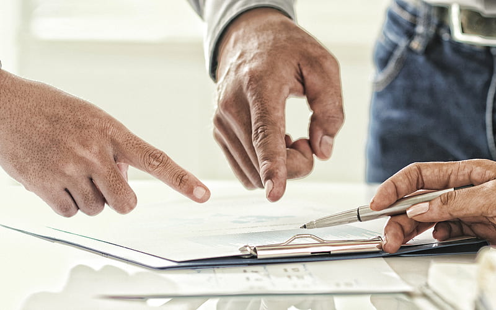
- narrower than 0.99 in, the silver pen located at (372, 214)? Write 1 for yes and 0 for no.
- 1
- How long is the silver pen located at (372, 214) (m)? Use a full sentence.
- The span of the silver pen located at (372, 214) along its longest direction is 0.139 m.
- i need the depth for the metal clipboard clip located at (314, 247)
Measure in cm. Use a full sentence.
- The z-distance from the camera to the metal clipboard clip located at (314, 247) is 58.7 cm.
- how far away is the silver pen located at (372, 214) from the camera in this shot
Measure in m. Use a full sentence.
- The estimated depth of the silver pen located at (372, 214) from the camera is 0.634 m.
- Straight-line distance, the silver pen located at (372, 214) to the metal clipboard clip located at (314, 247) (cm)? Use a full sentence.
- A straight line from the silver pen located at (372, 214) to the metal clipboard clip located at (314, 247) would be 7.1 cm long.
